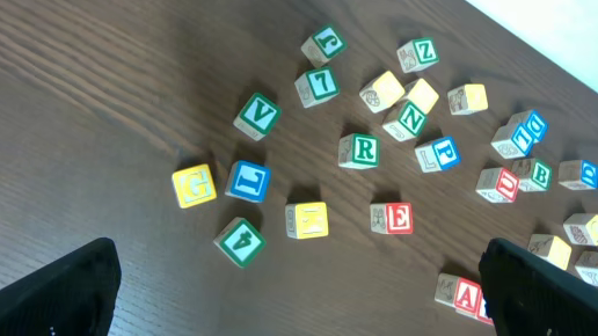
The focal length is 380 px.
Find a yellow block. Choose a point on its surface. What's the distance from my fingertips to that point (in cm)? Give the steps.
Where the fingertips would meet: pixel (293, 261), depth ≈ 9.5 cm
Yellow block: pixel (422, 94), depth ≈ 40.7 cm
Ahead = object depth - fingertip depth = 40.7 - 9.5 = 31.2 cm
Right of the fingertips ≈ 13.6 cm
Down from the fingertips ≈ -7.0 cm
Distance = √(ahead² + right² + down²) = √(31.2² + 13.6² + (-7.0)²) = 34.7 cm
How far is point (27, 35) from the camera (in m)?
0.32
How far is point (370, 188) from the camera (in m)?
0.40
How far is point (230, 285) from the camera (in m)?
0.33
